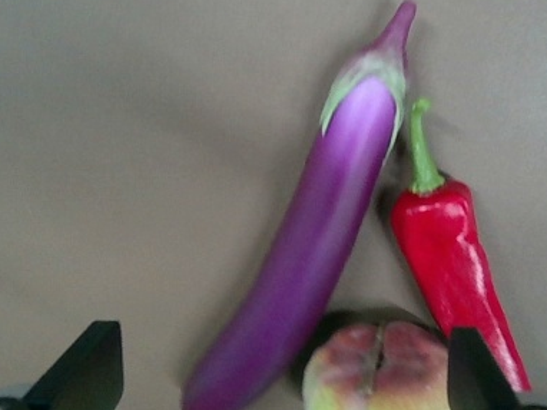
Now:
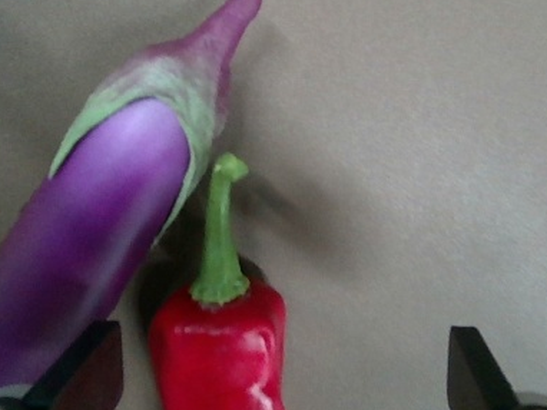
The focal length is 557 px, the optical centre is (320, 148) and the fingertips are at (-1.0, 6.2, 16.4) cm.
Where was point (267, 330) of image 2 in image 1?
[462, 200]
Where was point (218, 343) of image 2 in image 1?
[434, 213]
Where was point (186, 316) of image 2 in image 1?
[412, 202]
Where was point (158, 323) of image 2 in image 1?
[395, 210]
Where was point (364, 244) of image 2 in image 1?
[515, 145]
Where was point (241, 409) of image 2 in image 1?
[456, 251]
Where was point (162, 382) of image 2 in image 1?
[405, 245]
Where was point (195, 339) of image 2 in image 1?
[420, 214]
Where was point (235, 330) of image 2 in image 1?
[442, 204]
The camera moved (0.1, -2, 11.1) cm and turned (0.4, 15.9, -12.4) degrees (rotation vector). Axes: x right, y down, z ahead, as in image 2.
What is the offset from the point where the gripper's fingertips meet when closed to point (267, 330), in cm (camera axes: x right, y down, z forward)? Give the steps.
Same point in image 1: (462, 200)
Lens distortion: small
Without the rotation = (462, 200) rotated by (-0.4, -15.9, 12.4) degrees = (291, 214)
Disparity in y = 214 − 330 = -116 px
Pixels from centre = 214 − 148 = 66 px
Depth = (focal length × move down − pixels from centre × move ahead) / disparity = (557 × (-2) − 66 × 11.1) / (-116) = (-1114 − 732.6) / (-116) = -1846.6 / (-116) = 15.9 cm
Right of the camera = (x − centre x) × depth / focal length = (267 − 320) × 15.9 / 557 = -1.5 cm
Down from the camera = (y − centre y) × depth / focal length = (330 − 148) × 15.9 / 557 = 5.2 cm
Offset = (right, down, depth) − fingertips = (-1.5, 5.2, 15.9) − (-1.0, 6.2, 16.4) = (-0.5, -1.0, -0.5) cm
Between the fingers? maybe
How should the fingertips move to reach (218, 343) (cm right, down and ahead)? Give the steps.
Same point in image 1: (434, 213)
Lens distortion: small
Without the rotation = (434, 213) rotated by (-0.4, -15.9, 12.4) degrees = (262, 222)
Disparity in y = 222 − 343 = -121 px
Pixels from centre = 222 − 148 = 74 px
Depth = (focal length × move down − pixels from centre × move ahead) / disparity = (557 × (-2) − 74 × 11.1) / (-121) = (-1114 − 821.4) / (-121) = -1935.4 / (-121) = 16.0 cm
Right of the camera = (x − centre x) × depth / focal length = (218 − 320) × 16.0 / 557 = -2.9 cm
Down from the camera = (y − centre y) × depth / focal length = (343 − 148) × 16.0 / 557 = 5.6 cm
Offset = (right, down, depth) − fingertips = (-2.9, 5.6, 16.0) − (-1.0, 6.2, 16.4) = (-1.9, -0.6, -0.4) cm
Between the fingers? yes
